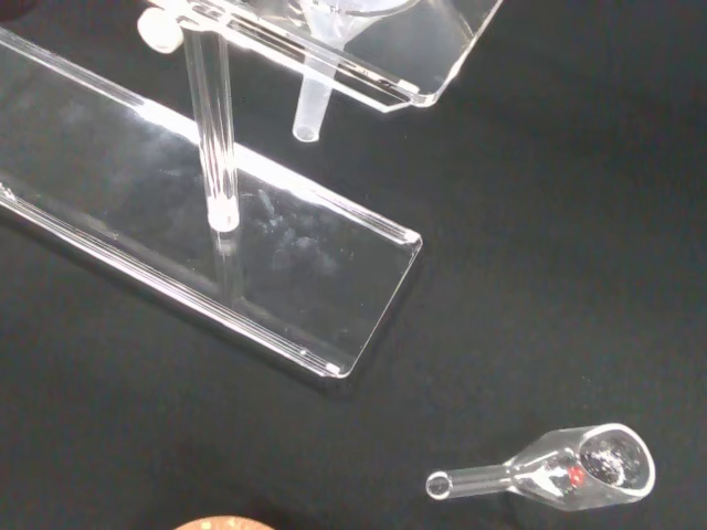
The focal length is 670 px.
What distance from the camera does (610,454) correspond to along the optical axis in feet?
1.03

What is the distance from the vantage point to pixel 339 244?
36.8cm

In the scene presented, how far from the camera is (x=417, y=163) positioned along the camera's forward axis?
1.323ft

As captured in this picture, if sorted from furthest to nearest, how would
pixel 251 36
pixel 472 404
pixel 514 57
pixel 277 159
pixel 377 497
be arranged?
pixel 514 57
pixel 277 159
pixel 472 404
pixel 377 497
pixel 251 36

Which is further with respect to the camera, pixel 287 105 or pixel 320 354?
pixel 287 105

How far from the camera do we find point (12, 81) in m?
0.40

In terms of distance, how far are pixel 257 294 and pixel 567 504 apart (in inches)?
7.00

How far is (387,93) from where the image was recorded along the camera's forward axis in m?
0.18

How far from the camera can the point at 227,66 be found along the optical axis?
0.887 feet

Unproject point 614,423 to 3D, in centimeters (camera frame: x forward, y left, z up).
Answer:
(31.7, -12.0, -7.3)

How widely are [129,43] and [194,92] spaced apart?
0.18 metres

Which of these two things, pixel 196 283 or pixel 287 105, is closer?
pixel 196 283

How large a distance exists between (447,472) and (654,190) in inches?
8.79

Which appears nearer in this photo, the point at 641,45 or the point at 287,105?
the point at 287,105

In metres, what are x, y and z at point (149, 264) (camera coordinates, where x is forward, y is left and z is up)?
(0.349, 0.107, 0.001)

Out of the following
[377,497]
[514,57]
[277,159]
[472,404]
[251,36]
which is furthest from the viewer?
[514,57]

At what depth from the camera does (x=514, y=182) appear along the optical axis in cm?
40.5

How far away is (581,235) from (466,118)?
0.337 feet

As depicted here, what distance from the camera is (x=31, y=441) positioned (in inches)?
11.87

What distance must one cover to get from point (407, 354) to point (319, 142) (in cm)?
14.2

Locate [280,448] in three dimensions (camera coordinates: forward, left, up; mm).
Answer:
(312, 35, -85)

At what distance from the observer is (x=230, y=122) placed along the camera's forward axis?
0.29 metres

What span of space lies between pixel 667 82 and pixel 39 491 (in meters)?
0.45
